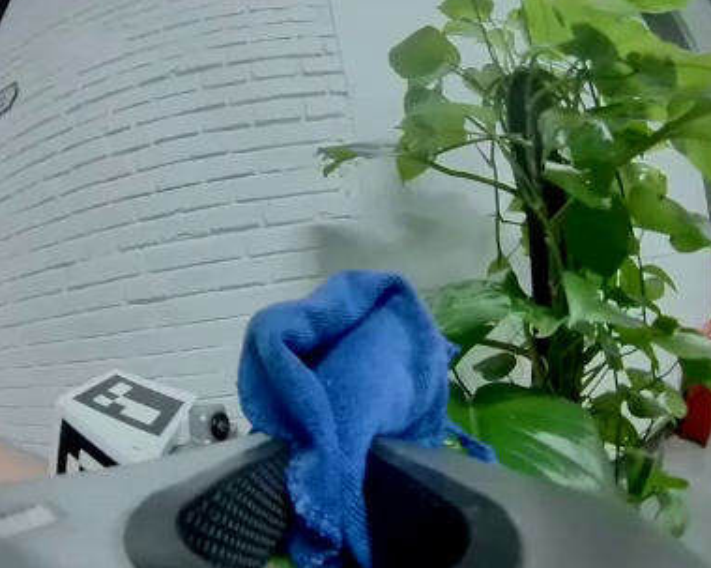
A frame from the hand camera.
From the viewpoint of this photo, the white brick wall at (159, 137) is 56.0 centimetres away.
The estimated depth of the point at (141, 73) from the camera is 53.8 centimetres.
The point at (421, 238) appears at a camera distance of 67.7 centimetres.
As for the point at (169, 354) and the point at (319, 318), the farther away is the point at (169, 354).
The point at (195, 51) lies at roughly 56.5 centimetres from the camera.
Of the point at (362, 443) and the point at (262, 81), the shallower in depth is the point at (362, 443).
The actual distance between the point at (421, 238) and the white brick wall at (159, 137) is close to 69.4 centimetres.
